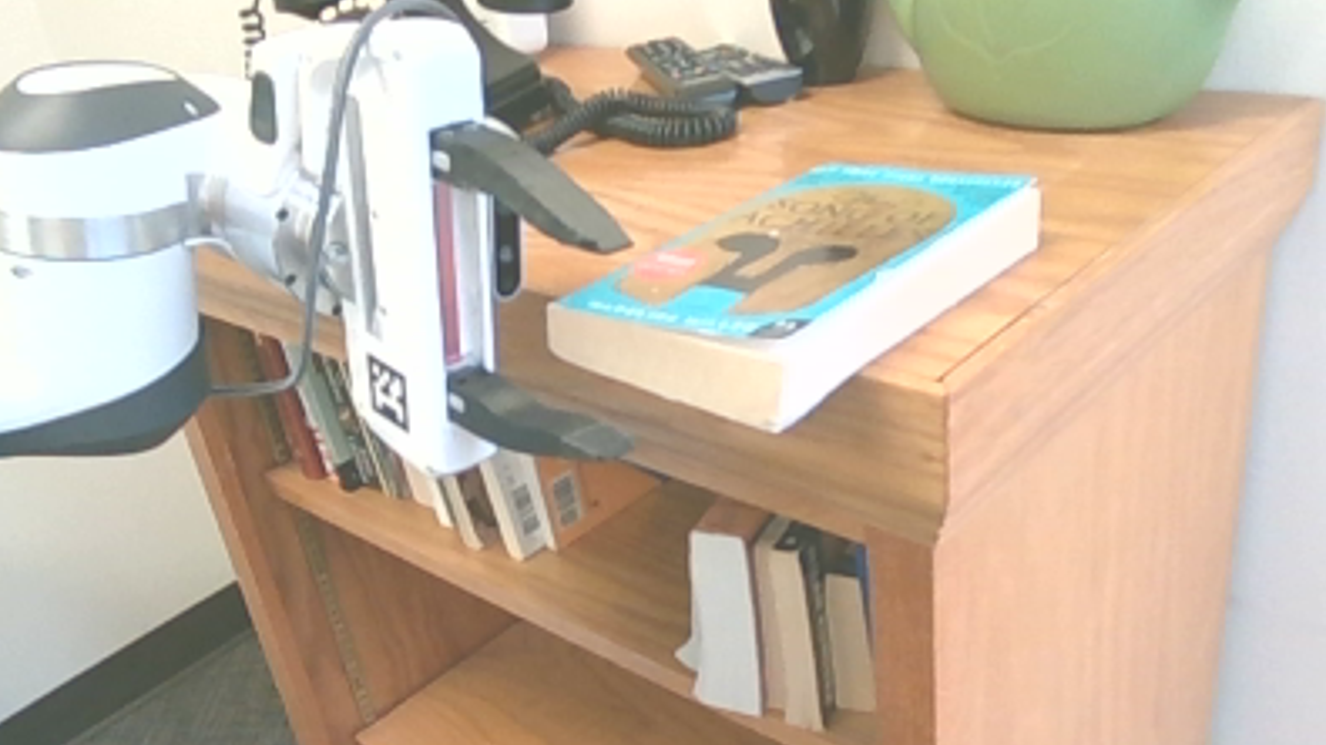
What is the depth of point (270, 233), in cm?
57.9
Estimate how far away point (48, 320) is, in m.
0.589
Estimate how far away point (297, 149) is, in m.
0.565
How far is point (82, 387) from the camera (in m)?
0.605
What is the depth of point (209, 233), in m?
0.616
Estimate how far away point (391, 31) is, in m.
0.502
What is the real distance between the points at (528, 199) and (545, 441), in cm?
10.0
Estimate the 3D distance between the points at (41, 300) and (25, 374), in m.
0.039
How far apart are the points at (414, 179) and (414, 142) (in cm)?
1.5
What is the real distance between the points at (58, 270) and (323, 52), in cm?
16.0
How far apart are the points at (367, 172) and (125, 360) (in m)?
0.155
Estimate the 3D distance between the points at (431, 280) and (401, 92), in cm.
7.8
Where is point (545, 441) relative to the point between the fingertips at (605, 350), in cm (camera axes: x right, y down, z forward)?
-2.5, 3.2, 3.6
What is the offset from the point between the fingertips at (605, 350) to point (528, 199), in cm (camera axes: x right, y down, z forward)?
-2.9, -5.4, -1.5
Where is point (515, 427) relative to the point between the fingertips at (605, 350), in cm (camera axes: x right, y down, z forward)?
-3.8, 2.6, 5.0
